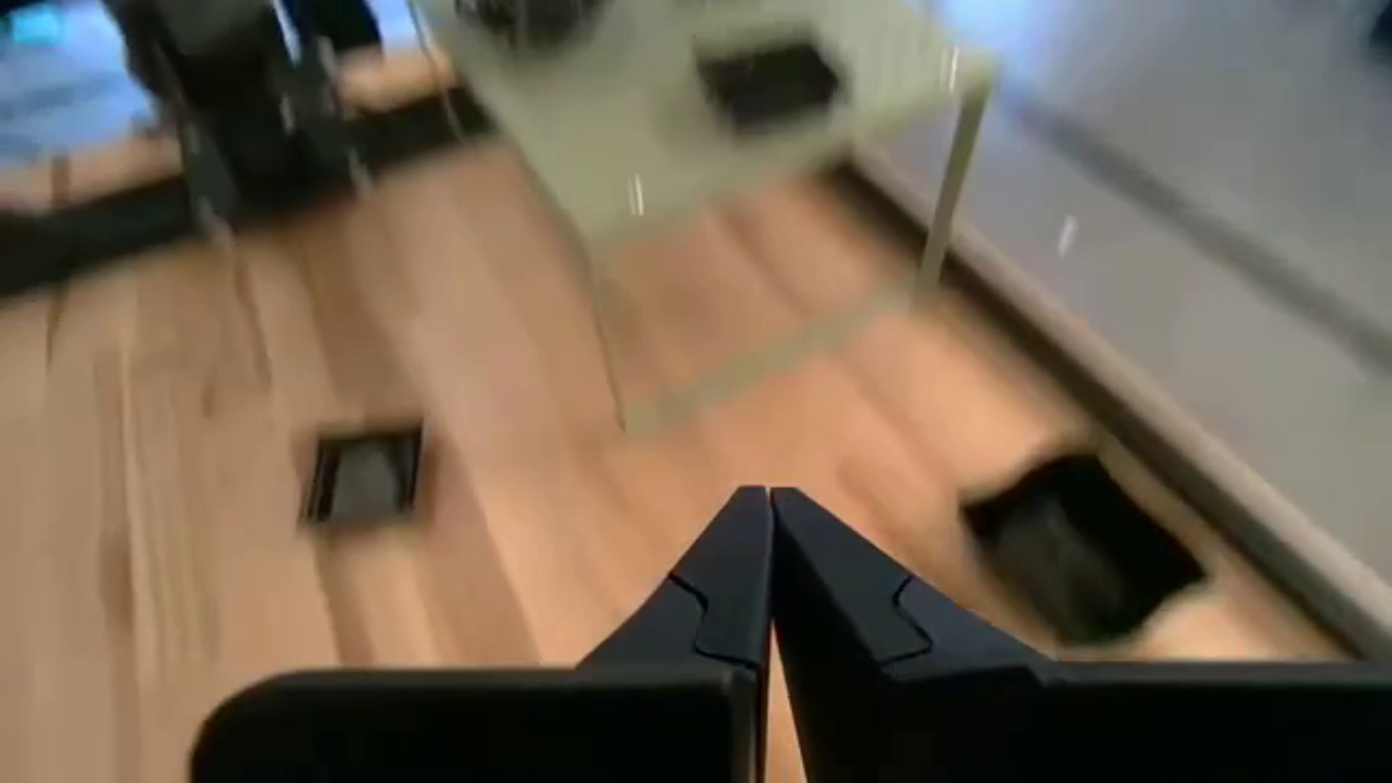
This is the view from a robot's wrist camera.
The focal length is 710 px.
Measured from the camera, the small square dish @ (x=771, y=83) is 31 cm away.
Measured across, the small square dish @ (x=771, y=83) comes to 6 cm.
